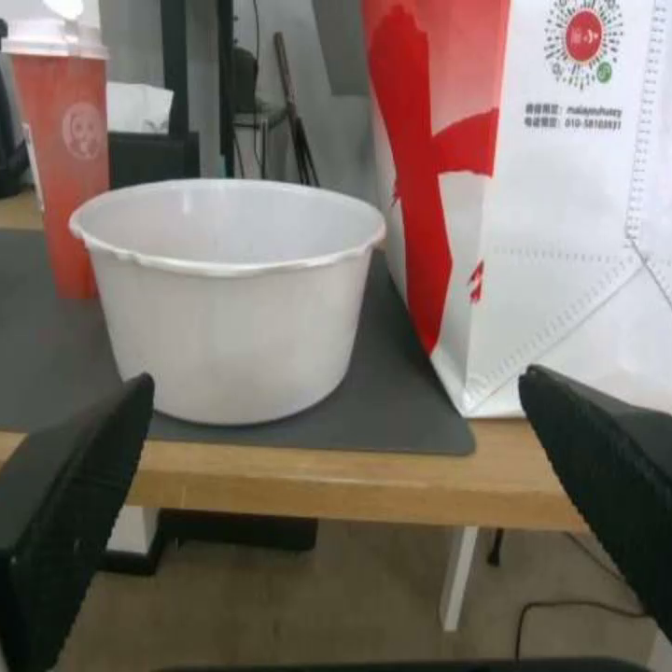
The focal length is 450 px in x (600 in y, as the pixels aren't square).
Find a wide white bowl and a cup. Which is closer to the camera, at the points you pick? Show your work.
Wide white bowl: pixel (231, 281), depth ~ 25.5 cm
Cup: pixel (56, 54), depth ~ 37.4 cm
Comparison: 25.5 < 37.4
Closer to the camera: wide white bowl
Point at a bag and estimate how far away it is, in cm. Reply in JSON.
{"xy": [560, 138], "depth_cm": 28.2}
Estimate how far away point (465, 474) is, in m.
0.29
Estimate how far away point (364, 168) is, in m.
3.39
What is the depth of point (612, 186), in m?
0.28
